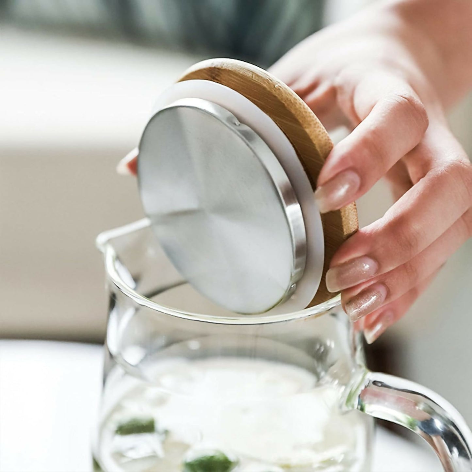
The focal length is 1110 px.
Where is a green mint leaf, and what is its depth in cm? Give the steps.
Pixel: (136, 426)
Edge pixels: (115, 430), (154, 424)
Apparent size = sqrt((154 - 115)**2 + (430 - 424)**2) = 39 px
True size ~ 1.2 cm
Distance = focal length * true size / apparent size = 1110 * 1.2 / 39 = 34.2 cm
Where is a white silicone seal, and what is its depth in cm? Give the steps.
Pixel: (286, 163)
Edge pixels: (212, 81), (322, 274)
Apparent size = sqrt((322 - 212)**2 + (274 - 81)**2) = 222 px
True size ~ 6.3 cm
Distance = focal length * true size / apparent size = 1110 * 6.3 / 222 = 31.5 cm
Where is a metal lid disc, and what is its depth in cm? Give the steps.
Pixel: (220, 206)
Edge pixels: (168, 106), (275, 304)
Apparent size = sqrt((275 - 168)**2 + (304 - 106)**2) = 225 px
True size ~ 6.8 cm
Distance = focal length * true size / apparent size = 1110 * 6.8 / 225 = 33.5 cm
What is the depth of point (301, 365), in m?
0.33
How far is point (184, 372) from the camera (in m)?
0.34
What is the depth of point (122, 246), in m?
0.37
